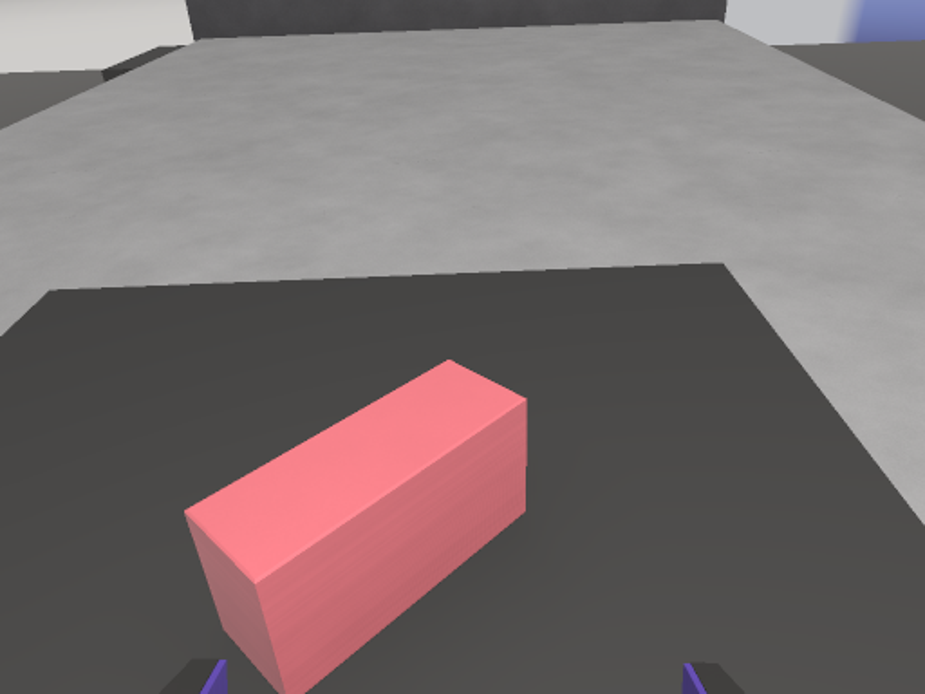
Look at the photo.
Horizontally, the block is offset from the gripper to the left.
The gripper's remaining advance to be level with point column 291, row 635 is 5.9 cm.
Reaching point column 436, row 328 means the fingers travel 1.0 cm to the left, 2.1 cm up and 22.0 cm forward.
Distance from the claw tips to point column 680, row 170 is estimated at 44.0 cm.
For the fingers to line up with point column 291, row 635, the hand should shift 3.6 cm to the left.
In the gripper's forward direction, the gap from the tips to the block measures 6.6 cm.
